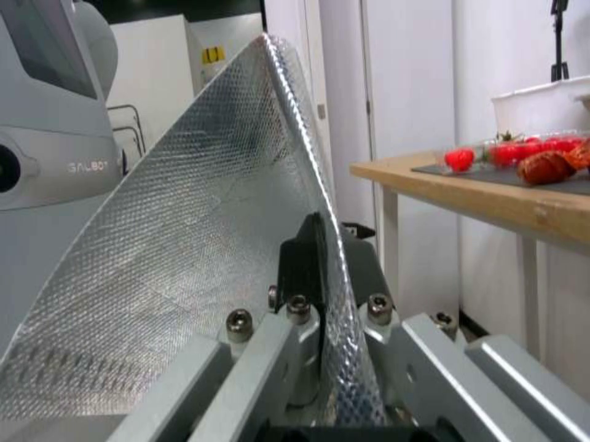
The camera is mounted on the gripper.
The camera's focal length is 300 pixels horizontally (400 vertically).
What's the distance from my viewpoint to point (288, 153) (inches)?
6.3
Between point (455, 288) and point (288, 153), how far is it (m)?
1.514
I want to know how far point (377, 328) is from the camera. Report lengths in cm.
9.2
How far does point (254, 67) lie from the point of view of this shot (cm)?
14.7
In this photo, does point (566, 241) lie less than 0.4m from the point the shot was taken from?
Yes
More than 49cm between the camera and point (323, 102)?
Yes
